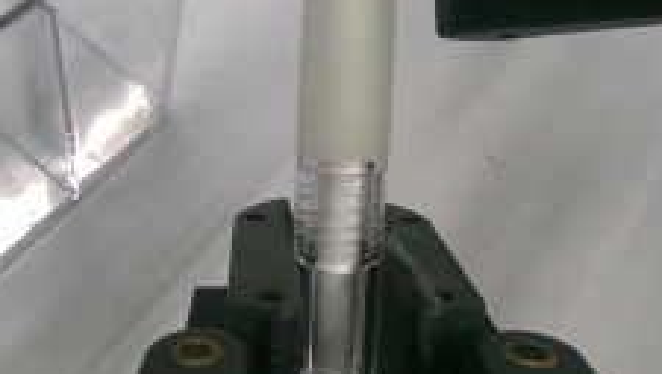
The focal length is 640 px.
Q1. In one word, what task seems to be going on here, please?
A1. Grasping

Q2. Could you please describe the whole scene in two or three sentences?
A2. A dark gripper at the bottom of the view is holding an upright, pen-like object with a pale upper part and a clear, ridged section below it. The background is a light grey, slightly creased surface. Part of a clear, shiny object shows at the upper left, and the edge of a dark object shows at the upper right.

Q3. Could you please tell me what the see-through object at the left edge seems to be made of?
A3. Clear plastic

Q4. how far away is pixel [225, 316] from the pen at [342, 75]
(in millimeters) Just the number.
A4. 37

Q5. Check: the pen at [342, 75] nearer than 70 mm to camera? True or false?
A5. False.

